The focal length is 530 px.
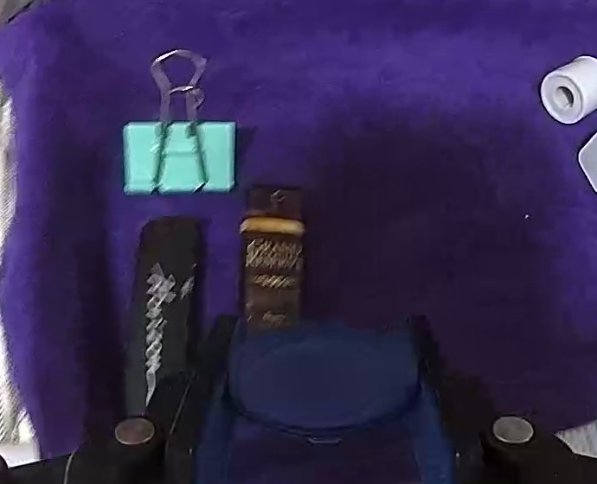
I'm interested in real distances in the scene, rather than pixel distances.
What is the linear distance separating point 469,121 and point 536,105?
1.87 inches

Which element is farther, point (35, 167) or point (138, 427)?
point (35, 167)

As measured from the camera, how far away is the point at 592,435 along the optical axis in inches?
7.43

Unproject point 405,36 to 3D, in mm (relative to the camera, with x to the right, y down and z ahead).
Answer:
(53, -102, 248)

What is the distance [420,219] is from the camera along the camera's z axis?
215 millimetres

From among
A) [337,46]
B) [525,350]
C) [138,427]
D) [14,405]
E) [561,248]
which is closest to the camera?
[138,427]

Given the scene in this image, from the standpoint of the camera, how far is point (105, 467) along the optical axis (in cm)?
7.2

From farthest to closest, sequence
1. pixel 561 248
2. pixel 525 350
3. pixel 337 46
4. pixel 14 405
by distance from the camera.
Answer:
pixel 337 46 > pixel 561 248 > pixel 525 350 > pixel 14 405

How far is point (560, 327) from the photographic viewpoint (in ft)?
0.665

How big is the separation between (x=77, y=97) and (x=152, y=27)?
48 millimetres

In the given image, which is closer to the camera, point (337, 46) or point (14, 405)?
point (14, 405)

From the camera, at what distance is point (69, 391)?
0.466 ft

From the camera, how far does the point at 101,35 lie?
20.6cm

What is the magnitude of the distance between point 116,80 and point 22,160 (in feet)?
0.203

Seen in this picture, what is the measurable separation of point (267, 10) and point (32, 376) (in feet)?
0.590

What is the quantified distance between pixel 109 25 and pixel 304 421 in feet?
0.612

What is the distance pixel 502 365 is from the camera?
19.3 centimetres

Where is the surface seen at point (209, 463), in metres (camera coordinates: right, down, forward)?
(-0.015, 0.038, 0.084)

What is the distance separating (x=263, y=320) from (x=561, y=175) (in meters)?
0.163

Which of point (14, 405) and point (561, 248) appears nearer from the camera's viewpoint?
point (14, 405)

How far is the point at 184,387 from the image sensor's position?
0.311ft

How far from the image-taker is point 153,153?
195 millimetres

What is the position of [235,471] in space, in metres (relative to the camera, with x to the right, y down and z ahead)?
(-0.021, 0.077, 0.165)
